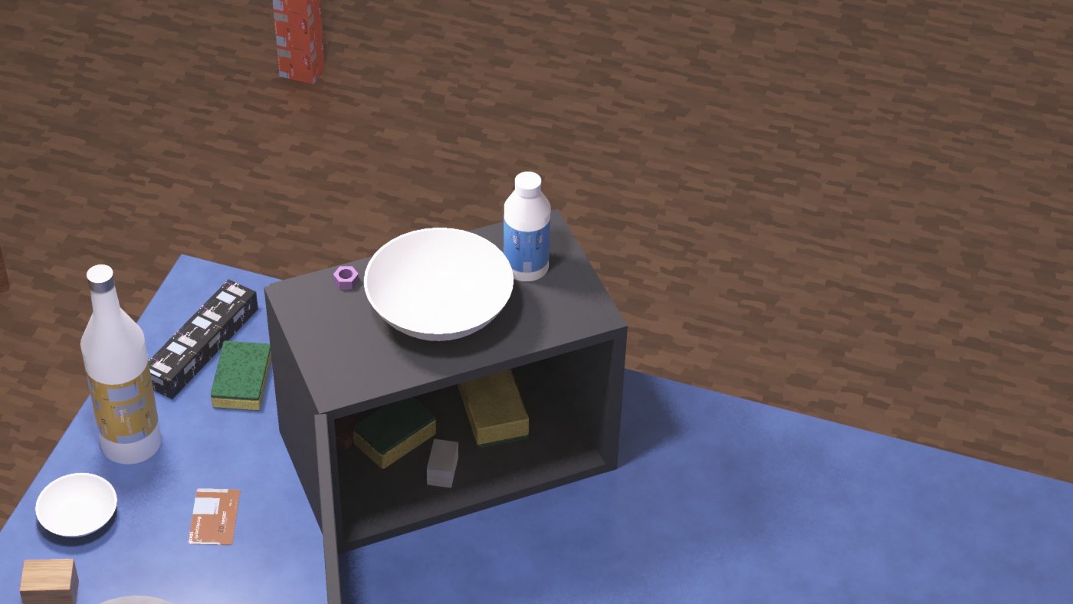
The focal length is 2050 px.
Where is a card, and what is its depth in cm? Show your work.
Pixel: (214, 517)
Opposite edges: (193, 513), (235, 519)
Apparent size = sqrt((235 - 193)^2 + (519 - 513)^2) = 42 px
Physical size ≈ 5.3 cm
Distance = focal length * physical size / apparent size = 2050 * 5.3 / 42 = 258.7 cm
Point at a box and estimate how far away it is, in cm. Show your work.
Pixel: (201, 337)
Opposite edges: (185, 322), (217, 352)
Apparent size = sqrt((217 - 185)^2 + (352 - 322)^2) = 44 px
Physical size ≈ 5.6 cm
Distance = focal length * physical size / apparent size = 2050 * 5.6 / 44 = 260.9 cm
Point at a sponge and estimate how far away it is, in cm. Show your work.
Pixel: (241, 375)
Opposite edges: (216, 369), (266, 380)
Apparent size = sqrt((266 - 216)^2 + (380 - 369)^2) = 51 px
Physical size ≈ 6.7 cm
Distance = focal length * physical size / apparent size = 2050 * 6.7 / 51 = 269.3 cm
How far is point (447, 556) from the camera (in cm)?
249.0
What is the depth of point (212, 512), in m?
2.53
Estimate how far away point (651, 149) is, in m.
4.37
